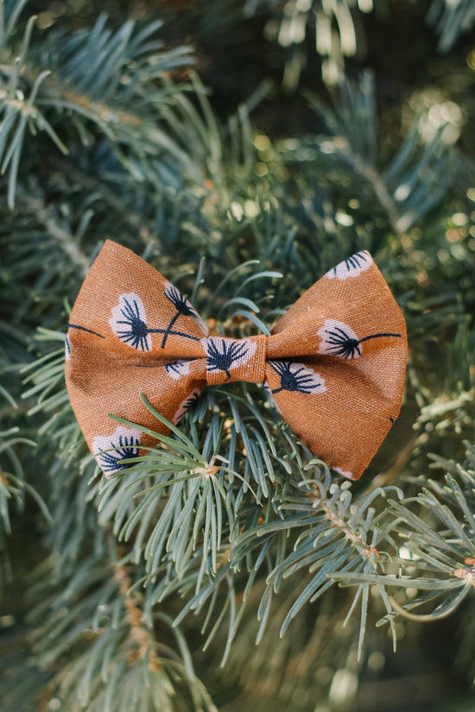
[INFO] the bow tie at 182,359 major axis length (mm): 105
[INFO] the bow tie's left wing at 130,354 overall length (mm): 67
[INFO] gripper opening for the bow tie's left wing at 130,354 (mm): 43
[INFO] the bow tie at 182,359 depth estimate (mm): 222
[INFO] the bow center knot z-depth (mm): 212
